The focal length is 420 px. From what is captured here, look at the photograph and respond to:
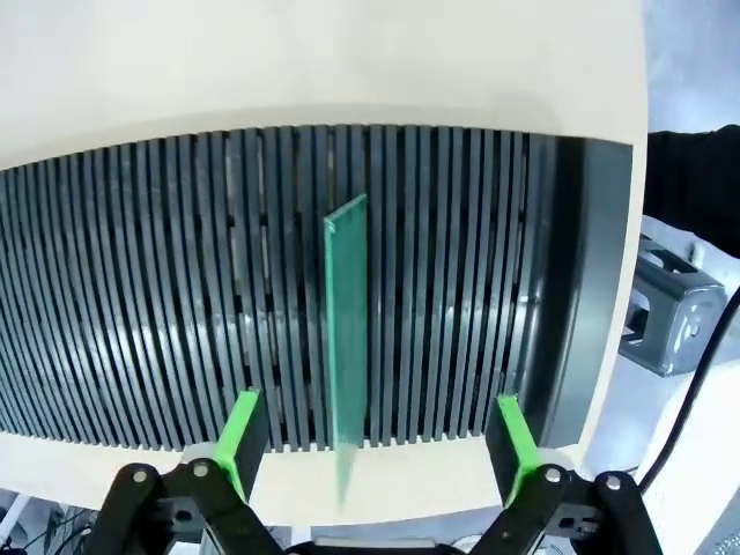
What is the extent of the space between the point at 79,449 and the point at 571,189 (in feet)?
1.17

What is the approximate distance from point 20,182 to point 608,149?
0.30 m

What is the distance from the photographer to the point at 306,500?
267 mm

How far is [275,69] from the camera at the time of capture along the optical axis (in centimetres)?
18.1

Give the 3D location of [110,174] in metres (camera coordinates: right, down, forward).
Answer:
(-0.125, -0.055, 0.167)

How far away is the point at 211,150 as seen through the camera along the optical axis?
0.17 m

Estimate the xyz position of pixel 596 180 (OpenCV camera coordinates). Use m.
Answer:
(0.106, -0.051, 0.169)

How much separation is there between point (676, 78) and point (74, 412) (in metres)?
1.71

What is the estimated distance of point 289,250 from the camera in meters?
0.19

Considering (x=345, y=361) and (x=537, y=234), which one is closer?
(x=345, y=361)

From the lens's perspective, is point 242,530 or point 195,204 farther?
point 195,204

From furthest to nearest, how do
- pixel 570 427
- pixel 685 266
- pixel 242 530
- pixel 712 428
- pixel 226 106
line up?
pixel 685 266 → pixel 712 428 → pixel 570 427 → pixel 226 106 → pixel 242 530

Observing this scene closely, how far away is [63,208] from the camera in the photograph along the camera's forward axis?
168 mm

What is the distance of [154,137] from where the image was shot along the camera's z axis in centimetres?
18.3

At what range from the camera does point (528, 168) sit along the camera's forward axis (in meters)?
0.19

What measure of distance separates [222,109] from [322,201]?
0.07 meters

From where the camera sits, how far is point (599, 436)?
1487mm

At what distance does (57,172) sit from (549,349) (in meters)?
0.28

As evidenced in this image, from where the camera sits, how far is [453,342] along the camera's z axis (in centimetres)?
21.7

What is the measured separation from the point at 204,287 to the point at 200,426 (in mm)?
85

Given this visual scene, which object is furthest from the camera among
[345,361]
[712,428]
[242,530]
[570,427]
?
[712,428]

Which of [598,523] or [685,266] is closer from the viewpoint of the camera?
[598,523]

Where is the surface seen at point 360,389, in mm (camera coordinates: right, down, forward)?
(-5, 50, 203)
